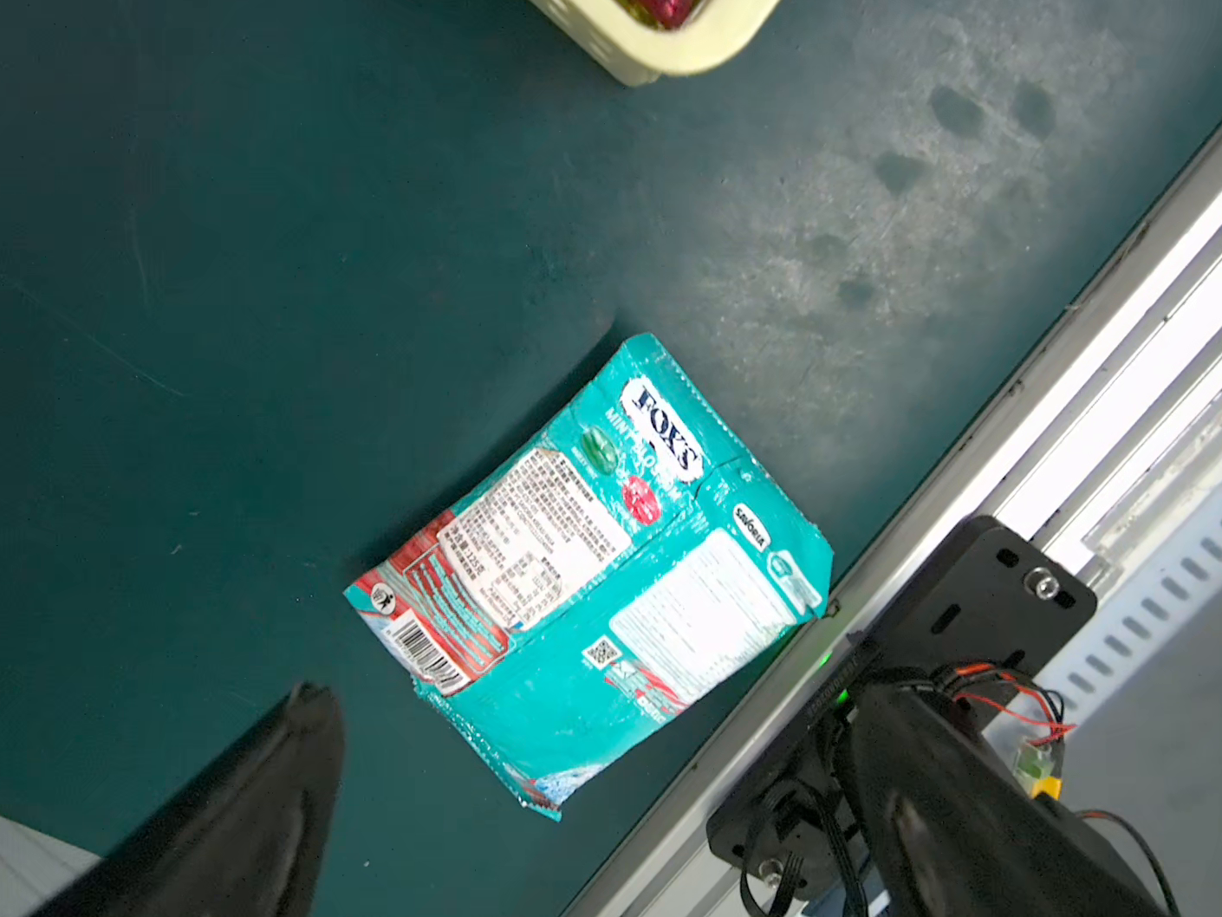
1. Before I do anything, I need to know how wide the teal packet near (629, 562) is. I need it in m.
about 0.160 m
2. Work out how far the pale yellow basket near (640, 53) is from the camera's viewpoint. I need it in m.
about 0.119 m
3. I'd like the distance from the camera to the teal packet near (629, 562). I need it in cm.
about 22.0 cm
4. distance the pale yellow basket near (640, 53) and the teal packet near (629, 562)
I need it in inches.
about 6.3 in
